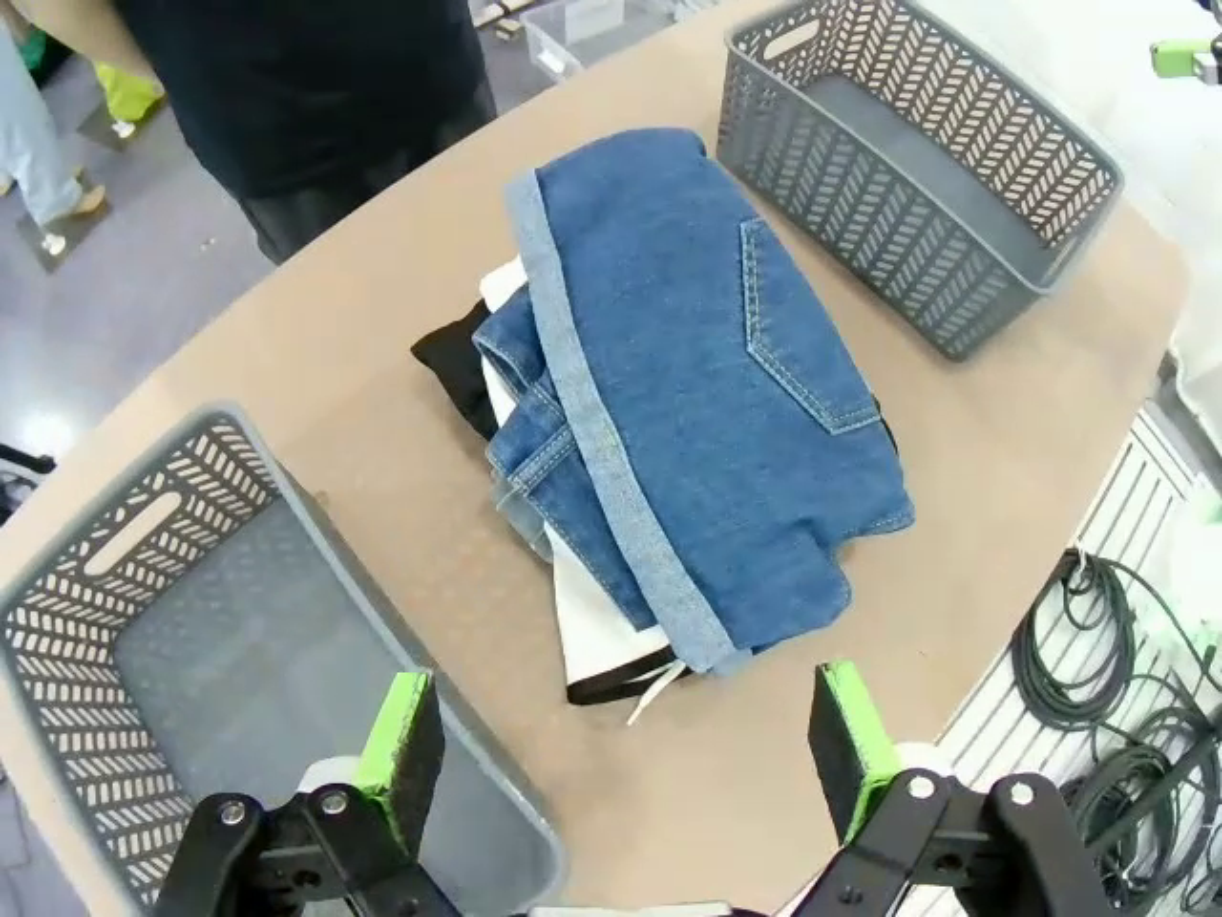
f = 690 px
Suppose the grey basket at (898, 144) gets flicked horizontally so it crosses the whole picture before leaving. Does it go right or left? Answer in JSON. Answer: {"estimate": "left"}
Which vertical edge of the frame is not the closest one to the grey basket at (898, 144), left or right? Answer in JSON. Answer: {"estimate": "left"}
